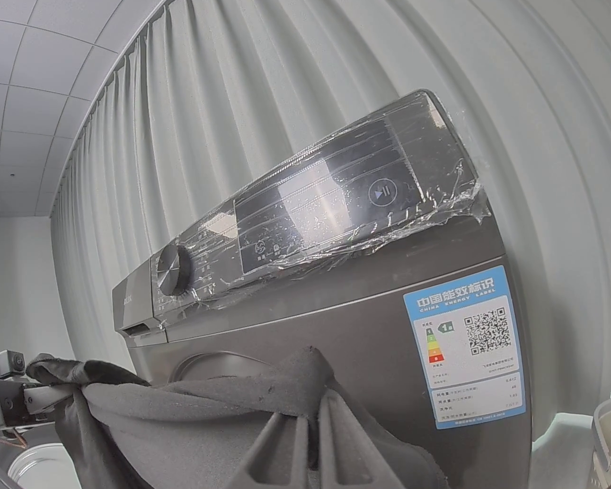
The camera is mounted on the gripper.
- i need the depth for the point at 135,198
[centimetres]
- 126.2 cm.
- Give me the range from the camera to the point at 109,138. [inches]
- 60.3 in.
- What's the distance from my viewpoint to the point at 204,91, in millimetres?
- 981 mm.
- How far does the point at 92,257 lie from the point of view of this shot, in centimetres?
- 171.5 cm.
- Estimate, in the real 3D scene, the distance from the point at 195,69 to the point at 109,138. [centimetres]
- 112.4 cm.
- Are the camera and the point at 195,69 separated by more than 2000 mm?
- No.
